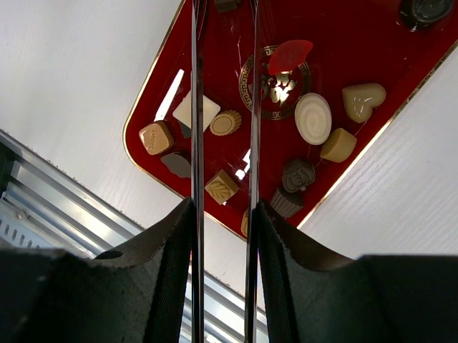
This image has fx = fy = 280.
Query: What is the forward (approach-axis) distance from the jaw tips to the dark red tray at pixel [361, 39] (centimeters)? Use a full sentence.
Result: The axial distance from the jaws to the dark red tray at pixel [361, 39] is 11.2 centimeters.
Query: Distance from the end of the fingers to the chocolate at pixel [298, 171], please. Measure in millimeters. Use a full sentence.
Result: Right now, the chocolate at pixel [298, 171] is 87 millimeters from the gripper tips.
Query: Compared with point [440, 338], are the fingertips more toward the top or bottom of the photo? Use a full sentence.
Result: The fingertips are nearer the top of the photo than point [440, 338].
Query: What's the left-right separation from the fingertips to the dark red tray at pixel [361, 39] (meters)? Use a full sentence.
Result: The left-right offset of the dark red tray at pixel [361, 39] with respect to the end effector is 0.094 meters right.
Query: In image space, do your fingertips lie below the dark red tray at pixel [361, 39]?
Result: Yes.
